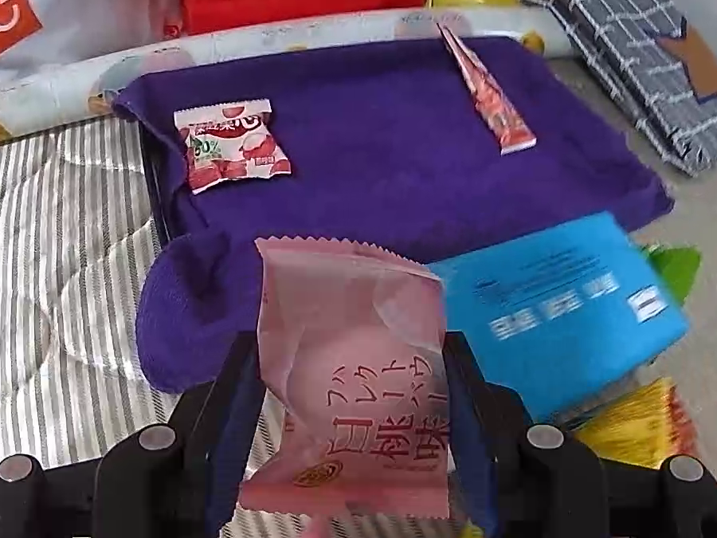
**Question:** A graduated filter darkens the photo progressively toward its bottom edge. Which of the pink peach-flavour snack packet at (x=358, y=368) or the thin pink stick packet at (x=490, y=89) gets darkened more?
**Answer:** the pink peach-flavour snack packet

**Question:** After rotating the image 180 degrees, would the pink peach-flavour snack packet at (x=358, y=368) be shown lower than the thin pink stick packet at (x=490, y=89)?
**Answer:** no

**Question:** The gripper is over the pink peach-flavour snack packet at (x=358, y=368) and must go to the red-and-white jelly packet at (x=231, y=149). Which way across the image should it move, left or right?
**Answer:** left

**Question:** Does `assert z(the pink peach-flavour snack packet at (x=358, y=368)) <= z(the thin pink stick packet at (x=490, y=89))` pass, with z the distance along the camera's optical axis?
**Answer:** yes

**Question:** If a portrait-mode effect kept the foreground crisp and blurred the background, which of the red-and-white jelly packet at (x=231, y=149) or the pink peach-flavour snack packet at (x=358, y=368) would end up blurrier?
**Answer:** the red-and-white jelly packet

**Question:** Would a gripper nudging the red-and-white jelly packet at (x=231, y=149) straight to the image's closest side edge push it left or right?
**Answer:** left

